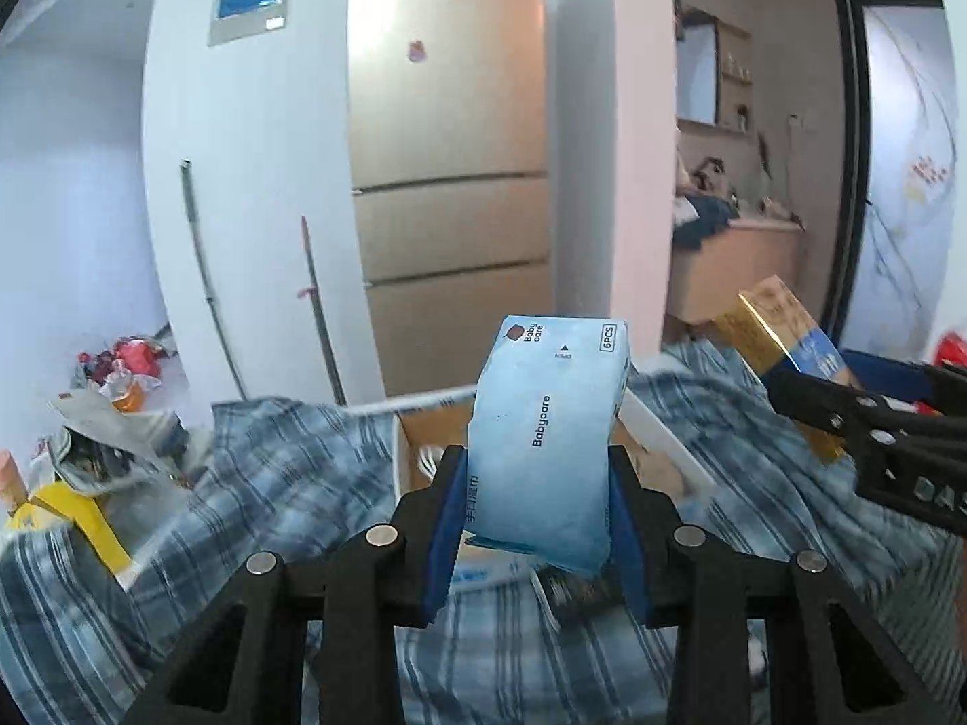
how wide the light blue Babycare wipes pack is, in mm? Format: JSON
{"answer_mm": 40}
Given the light blue Babycare wipes pack and the cardboard box at pixel (767, 323), return the one closer to the camera. Format: JSON
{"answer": "light blue Babycare wipes pack"}
How far is the light blue Babycare wipes pack at pixel (552, 382) to the cardboard box at pixel (767, 323), in mm? Format: JSON
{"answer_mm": 102}
